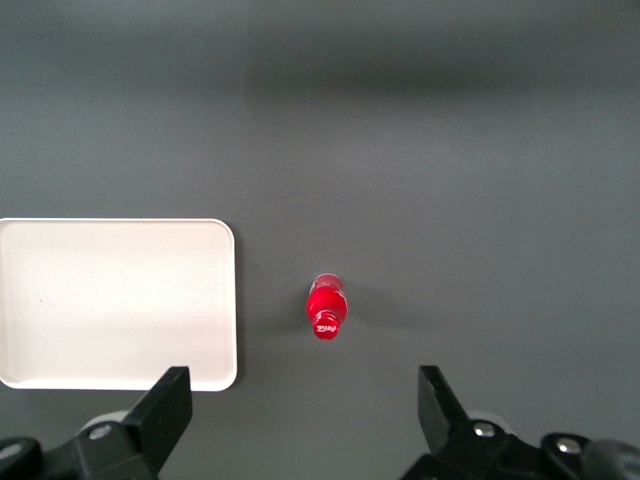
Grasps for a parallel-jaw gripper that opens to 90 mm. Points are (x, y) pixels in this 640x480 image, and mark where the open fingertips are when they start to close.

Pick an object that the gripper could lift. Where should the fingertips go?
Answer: [[303, 313], [349, 312]]

